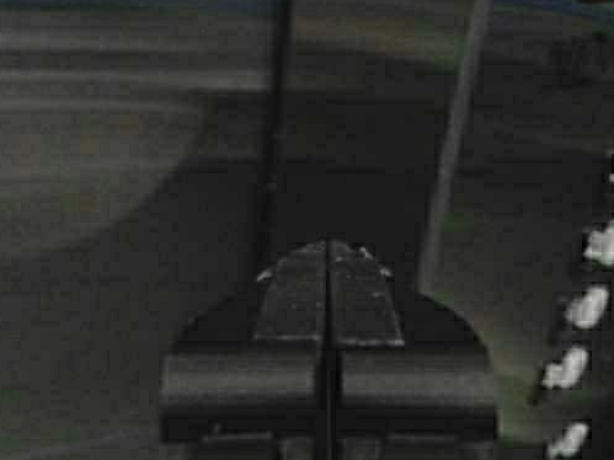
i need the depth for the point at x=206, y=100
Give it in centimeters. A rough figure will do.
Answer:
27 centimeters
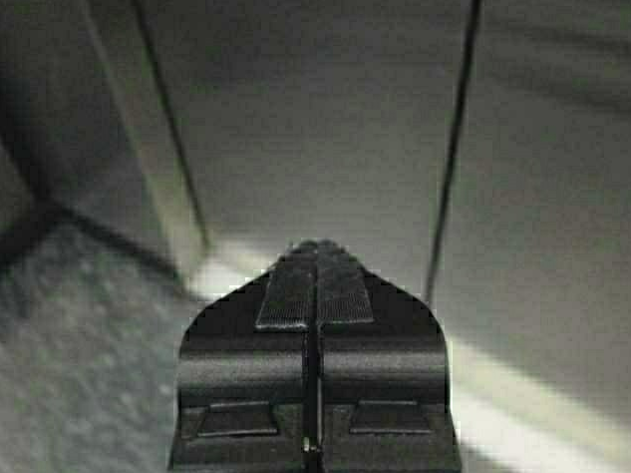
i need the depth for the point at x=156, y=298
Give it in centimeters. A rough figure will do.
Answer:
114 centimeters
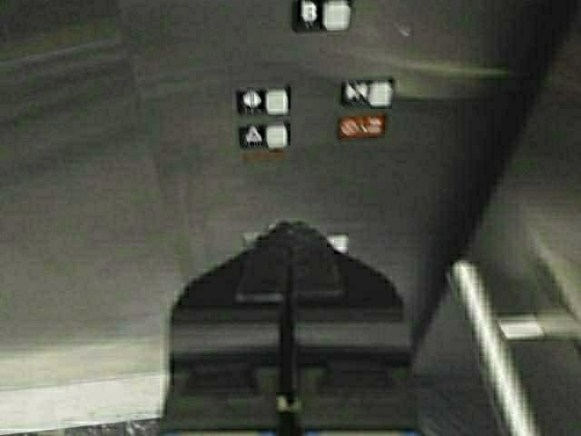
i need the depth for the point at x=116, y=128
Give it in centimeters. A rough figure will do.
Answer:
45 centimeters
